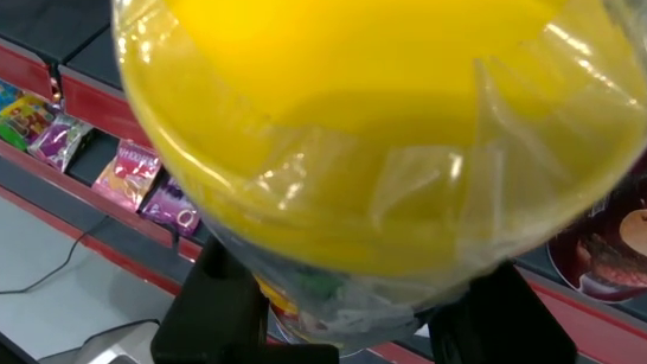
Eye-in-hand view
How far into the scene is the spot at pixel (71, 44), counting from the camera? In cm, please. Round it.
37
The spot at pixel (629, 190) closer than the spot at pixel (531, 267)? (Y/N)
Y.
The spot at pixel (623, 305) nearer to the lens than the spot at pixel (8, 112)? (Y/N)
Y.
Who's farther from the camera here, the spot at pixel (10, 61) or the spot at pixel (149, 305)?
spot at pixel (149, 305)
